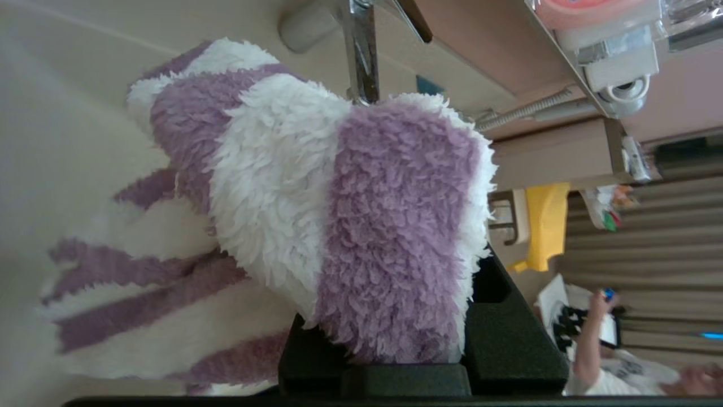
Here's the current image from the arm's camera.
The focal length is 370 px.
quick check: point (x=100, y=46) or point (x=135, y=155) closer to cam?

point (x=100, y=46)

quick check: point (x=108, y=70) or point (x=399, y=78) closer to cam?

point (x=108, y=70)

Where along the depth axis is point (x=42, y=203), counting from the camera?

34.0 centimeters

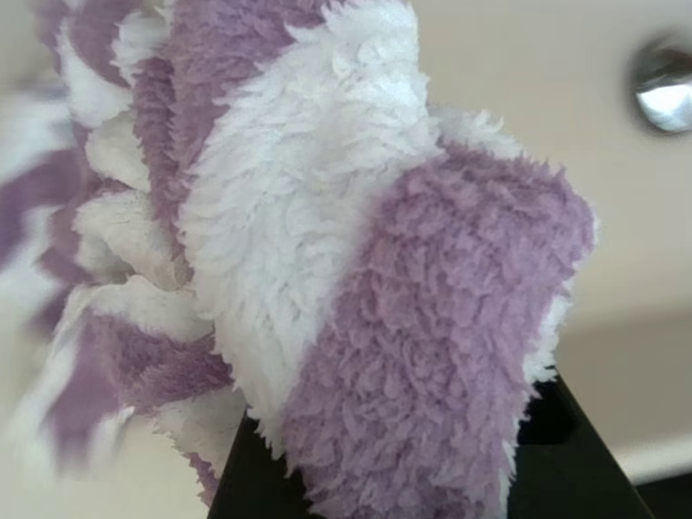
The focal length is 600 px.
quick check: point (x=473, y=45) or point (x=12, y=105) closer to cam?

point (x=12, y=105)

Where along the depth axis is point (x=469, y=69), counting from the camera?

40.8 centimeters

